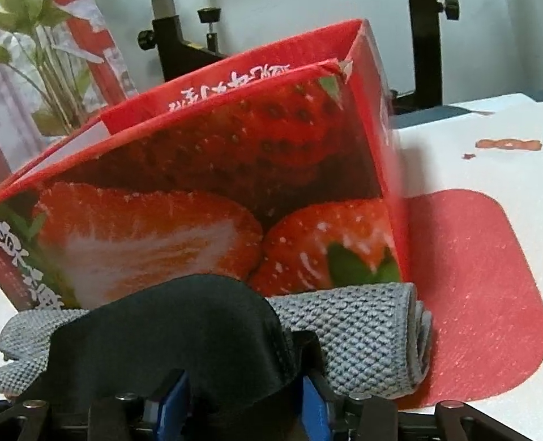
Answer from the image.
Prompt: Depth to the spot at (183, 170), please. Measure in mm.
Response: Approximately 193 mm.

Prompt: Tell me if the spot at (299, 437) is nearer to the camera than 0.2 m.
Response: yes

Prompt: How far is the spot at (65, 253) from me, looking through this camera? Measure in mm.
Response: About 247 mm.

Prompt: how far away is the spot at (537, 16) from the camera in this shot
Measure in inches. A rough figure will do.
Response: About 28 in.

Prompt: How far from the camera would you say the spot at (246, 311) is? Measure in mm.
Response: It's roughly 137 mm from the lens.

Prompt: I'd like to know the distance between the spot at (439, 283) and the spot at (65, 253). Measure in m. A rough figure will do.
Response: I'd say 0.23 m.

